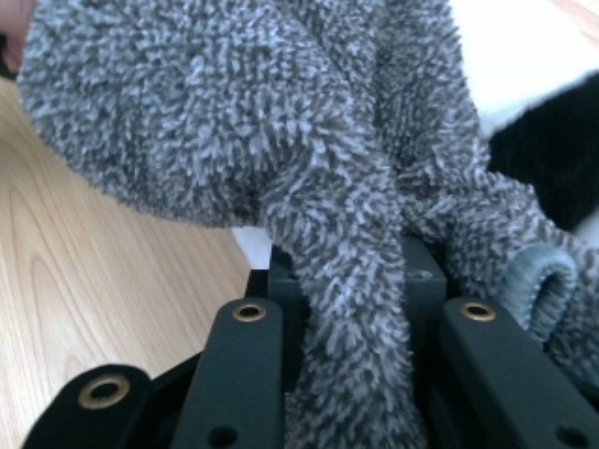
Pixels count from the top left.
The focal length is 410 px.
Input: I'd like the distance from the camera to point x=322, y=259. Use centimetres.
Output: about 7.4 cm
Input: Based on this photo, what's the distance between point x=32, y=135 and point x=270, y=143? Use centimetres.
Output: about 22.9 cm
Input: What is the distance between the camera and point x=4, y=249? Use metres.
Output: about 0.212 m
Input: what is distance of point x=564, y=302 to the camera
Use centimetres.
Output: about 7.7 cm
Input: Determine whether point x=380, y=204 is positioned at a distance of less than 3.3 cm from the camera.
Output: nope
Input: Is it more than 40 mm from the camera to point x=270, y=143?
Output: yep
